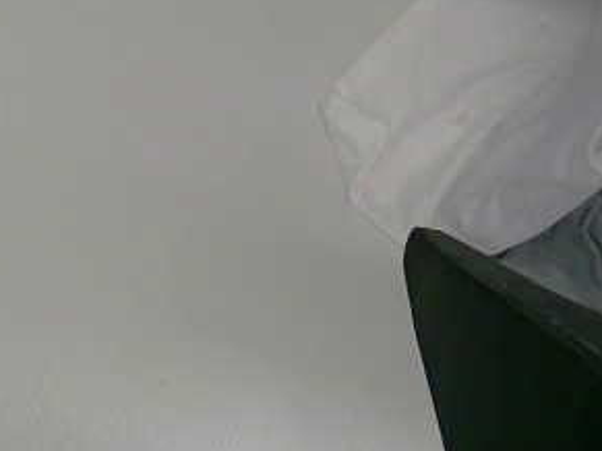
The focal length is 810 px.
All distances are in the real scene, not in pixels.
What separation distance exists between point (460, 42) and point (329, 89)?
101 mm

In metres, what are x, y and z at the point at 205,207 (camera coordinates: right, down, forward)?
(-0.066, -0.012, 0.554)

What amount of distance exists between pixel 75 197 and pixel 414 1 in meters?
0.29

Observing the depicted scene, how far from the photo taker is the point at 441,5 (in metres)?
0.61

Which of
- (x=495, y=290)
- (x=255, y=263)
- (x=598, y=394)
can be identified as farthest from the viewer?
(x=255, y=263)

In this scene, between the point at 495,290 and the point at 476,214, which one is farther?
the point at 476,214

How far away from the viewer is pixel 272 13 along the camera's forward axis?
0.61 meters

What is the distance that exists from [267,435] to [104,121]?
25.2 centimetres

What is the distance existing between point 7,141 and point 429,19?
32.7 centimetres

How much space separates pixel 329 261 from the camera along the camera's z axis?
0.54 meters

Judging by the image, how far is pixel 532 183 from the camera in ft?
1.43

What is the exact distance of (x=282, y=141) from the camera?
57.2 cm

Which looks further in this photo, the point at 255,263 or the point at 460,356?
the point at 255,263

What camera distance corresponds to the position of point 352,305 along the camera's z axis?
52.8 centimetres

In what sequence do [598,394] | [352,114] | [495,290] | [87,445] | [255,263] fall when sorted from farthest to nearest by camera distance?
[352,114]
[255,263]
[87,445]
[495,290]
[598,394]

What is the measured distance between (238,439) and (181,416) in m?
0.04

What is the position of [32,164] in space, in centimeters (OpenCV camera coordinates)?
(-19.6, -4.4, 57.0)

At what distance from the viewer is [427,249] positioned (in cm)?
14.7

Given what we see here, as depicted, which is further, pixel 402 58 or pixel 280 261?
pixel 402 58

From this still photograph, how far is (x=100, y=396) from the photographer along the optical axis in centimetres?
50.6

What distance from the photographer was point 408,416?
50.2cm

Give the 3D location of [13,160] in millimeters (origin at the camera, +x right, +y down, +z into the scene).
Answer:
(-211, -47, 571)

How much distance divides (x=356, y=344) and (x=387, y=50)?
0.717ft
